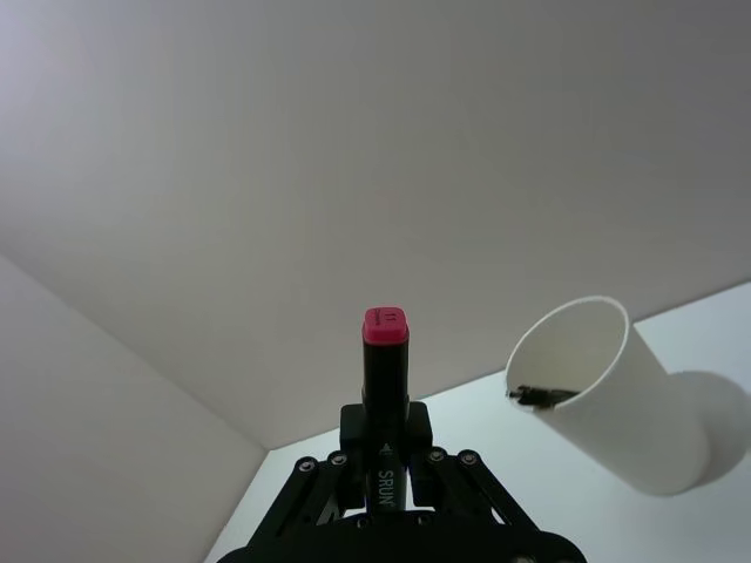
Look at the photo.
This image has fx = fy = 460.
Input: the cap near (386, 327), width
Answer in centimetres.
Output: 1.4
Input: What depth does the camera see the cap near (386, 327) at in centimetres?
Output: 14.3
